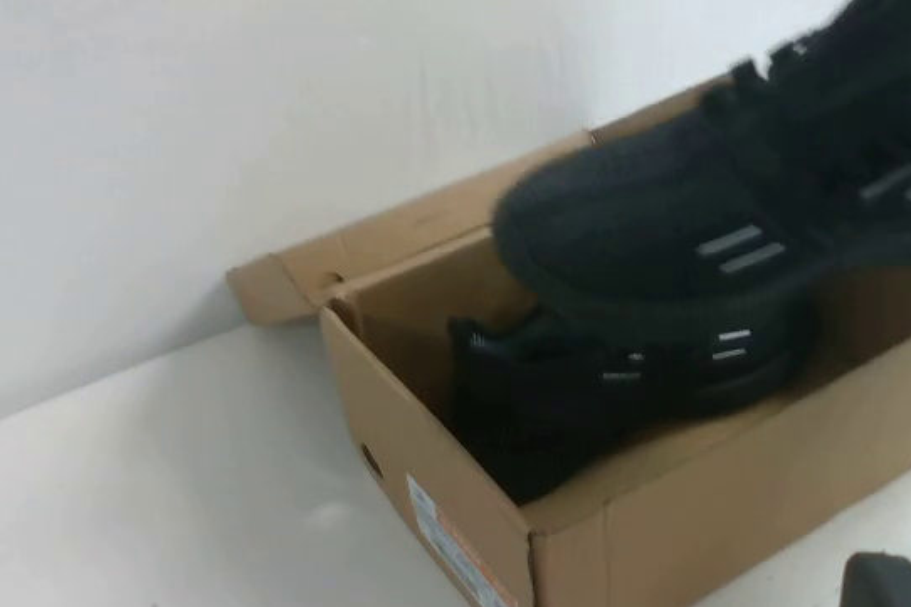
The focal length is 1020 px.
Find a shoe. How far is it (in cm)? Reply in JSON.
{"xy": [547, 399], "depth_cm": 57.1}
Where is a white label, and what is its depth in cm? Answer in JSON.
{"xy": [449, 543], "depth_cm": 53.7}
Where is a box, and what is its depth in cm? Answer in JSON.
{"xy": [573, 575], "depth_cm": 45.3}
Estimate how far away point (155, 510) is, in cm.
63.1
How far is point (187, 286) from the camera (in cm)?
73.2
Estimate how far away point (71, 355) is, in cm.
71.4
